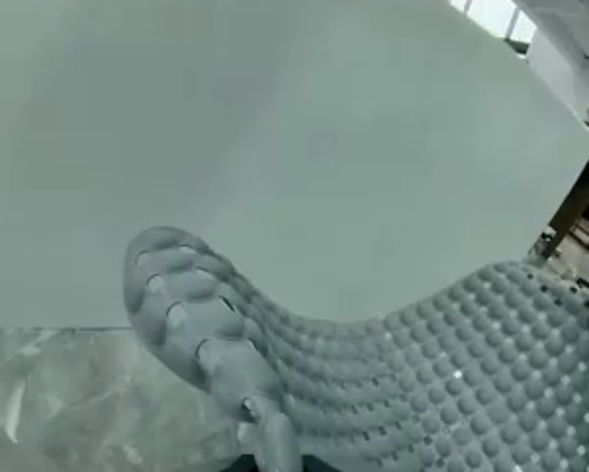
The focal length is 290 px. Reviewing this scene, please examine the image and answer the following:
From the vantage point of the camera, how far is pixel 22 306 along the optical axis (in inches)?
14.53

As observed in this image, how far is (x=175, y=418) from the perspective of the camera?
0.339 meters

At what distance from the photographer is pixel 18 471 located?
205 millimetres

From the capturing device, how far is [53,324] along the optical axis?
0.396 meters

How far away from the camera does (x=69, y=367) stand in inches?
13.71

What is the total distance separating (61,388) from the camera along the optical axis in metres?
0.316

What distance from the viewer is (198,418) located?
1.152 ft
